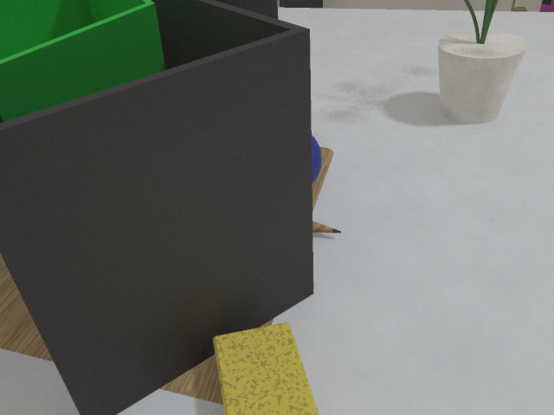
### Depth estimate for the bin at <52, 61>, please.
328 mm.

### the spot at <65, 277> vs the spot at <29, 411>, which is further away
The spot at <29, 411>.

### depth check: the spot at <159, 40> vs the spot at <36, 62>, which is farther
The spot at <159, 40>.

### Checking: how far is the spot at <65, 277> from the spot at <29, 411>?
146 mm.

